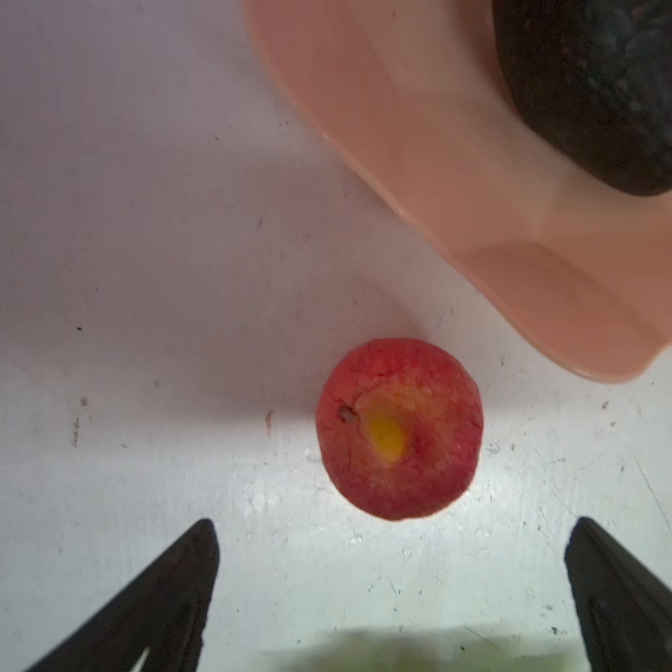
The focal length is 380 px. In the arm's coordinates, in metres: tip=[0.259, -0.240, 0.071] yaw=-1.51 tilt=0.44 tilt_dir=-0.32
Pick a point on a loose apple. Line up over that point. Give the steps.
Loose apple: pixel (399, 429)
Where the gripper would land: (374, 509)
Gap right in the picture ≈ 0.007 m
Gap up in the picture ≈ 0.024 m
Picture right, in the arm's axes = (cos(yaw), sin(yaw)) = (cos(-1.51), sin(-1.51)) = (0.061, -0.998)
Picture up, in the arm's axes = (-sin(yaw), cos(yaw)) = (0.998, 0.061)
Move = gap right · picture right + gap up · picture up = 0.007 · (0.061, -0.998) + 0.024 · (0.998, 0.061) = (0.024, -0.006) m
Goal = tip + move = (0.259, -0.240) + (0.024, -0.006) = (0.283, -0.246) m
Distance to move = √(0.024² + (-0.006)²) = 0.025 m
Lined up before the move (within 0.02 m)? 0.025 ≥ 0.02, so no
